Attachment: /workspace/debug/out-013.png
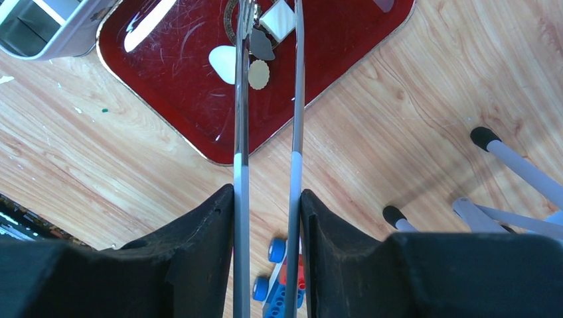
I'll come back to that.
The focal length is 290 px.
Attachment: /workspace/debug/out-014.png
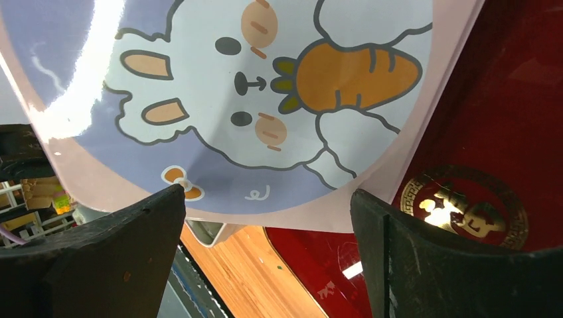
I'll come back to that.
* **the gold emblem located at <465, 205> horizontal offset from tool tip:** right 98mm
